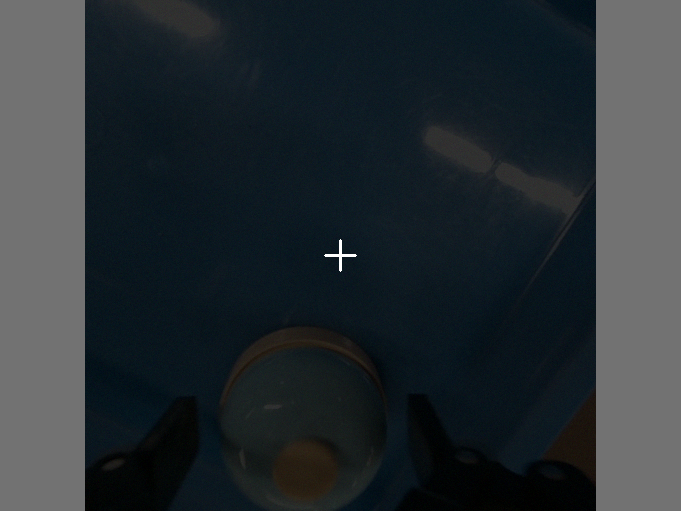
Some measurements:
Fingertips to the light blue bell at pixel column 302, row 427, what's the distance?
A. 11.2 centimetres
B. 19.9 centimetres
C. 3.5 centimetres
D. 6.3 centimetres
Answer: C
